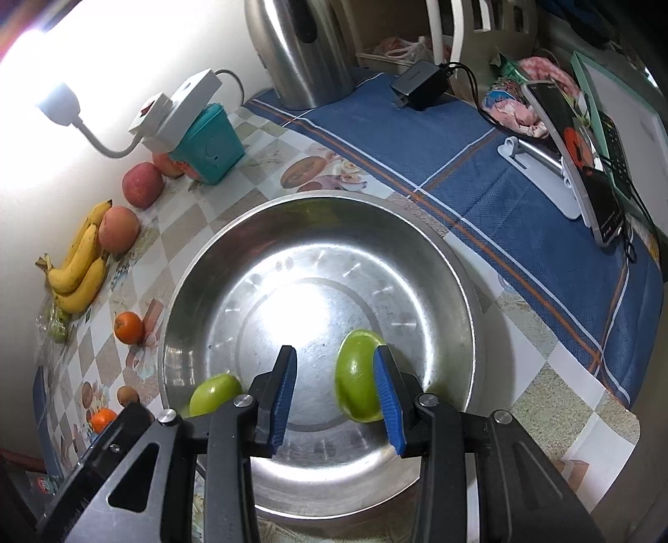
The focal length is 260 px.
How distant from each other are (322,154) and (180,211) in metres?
0.19

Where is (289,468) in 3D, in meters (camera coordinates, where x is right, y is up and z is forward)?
(-0.030, -0.125, 0.144)

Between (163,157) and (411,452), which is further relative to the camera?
(163,157)

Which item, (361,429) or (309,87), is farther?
(309,87)

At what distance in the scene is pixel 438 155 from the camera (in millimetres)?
215

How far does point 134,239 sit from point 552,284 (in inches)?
19.31

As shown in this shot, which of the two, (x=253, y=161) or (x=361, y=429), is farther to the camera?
(x=253, y=161)

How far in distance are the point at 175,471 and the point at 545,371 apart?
0.20 meters

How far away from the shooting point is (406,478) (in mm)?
107

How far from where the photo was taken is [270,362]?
0.588 ft

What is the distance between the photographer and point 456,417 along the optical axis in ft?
0.22

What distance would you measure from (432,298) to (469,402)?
7.1 cm

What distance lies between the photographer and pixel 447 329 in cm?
14.4

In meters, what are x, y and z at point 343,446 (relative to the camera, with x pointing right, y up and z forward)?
(0.007, -0.104, 0.144)

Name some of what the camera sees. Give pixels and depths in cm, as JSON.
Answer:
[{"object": "teal box", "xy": [208, 142], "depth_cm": 23.6}, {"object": "steel bowl", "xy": [317, 222], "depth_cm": 19.6}]

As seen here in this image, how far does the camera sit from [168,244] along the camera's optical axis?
259 mm

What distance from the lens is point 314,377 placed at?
0.17m

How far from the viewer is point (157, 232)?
0.28 m
